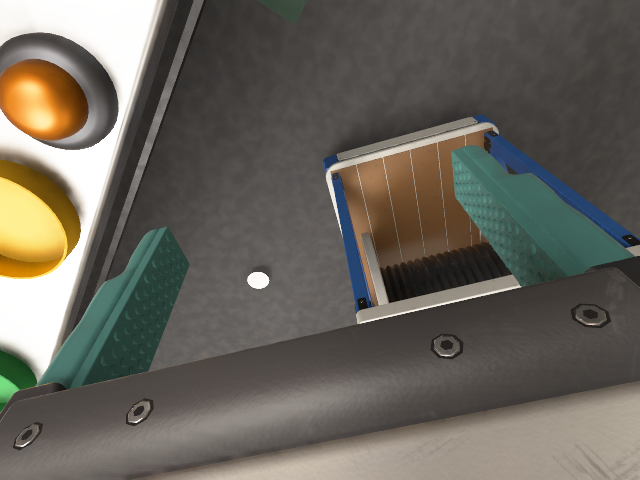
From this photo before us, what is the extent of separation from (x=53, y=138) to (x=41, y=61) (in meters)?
0.071

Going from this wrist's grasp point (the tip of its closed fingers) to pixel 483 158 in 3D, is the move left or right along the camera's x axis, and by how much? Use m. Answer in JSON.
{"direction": "right", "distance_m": 0.058}

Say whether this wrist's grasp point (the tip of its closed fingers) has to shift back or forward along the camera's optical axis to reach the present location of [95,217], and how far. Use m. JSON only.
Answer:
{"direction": "forward", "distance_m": 0.347}

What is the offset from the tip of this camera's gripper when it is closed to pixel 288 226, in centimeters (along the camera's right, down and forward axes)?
(-12.0, -4.2, 137.3)

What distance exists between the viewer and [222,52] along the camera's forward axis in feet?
3.848

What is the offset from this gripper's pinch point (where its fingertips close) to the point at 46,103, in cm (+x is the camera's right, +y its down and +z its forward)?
(-25.2, -11.6, 21.0)

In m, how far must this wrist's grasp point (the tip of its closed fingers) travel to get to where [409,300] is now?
0.565

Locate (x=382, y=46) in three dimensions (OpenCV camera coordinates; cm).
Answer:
(19.2, -59.3, 118.7)

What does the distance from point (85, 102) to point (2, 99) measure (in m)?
0.067

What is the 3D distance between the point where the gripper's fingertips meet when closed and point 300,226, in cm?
137.9

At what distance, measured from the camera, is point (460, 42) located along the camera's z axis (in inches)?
46.96

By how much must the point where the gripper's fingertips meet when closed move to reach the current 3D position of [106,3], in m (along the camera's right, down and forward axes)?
(-0.201, -0.215, 0.219)

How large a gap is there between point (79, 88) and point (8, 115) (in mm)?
68

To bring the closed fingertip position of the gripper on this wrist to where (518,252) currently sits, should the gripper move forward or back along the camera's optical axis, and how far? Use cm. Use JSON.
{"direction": "back", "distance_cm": 5.0}

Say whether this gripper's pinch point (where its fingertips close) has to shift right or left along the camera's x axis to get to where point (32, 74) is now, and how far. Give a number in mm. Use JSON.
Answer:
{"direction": "left", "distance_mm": 259}

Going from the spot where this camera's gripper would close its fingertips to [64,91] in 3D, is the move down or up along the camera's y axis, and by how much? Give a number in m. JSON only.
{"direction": "up", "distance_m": 0.130}

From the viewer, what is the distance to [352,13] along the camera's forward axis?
3.722 ft

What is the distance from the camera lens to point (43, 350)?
2.049ft

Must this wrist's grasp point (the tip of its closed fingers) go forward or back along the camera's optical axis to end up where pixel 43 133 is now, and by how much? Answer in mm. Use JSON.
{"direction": "forward", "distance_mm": 228}

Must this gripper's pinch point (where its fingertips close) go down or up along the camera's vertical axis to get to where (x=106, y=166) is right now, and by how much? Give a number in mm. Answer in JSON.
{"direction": "up", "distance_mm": 76}
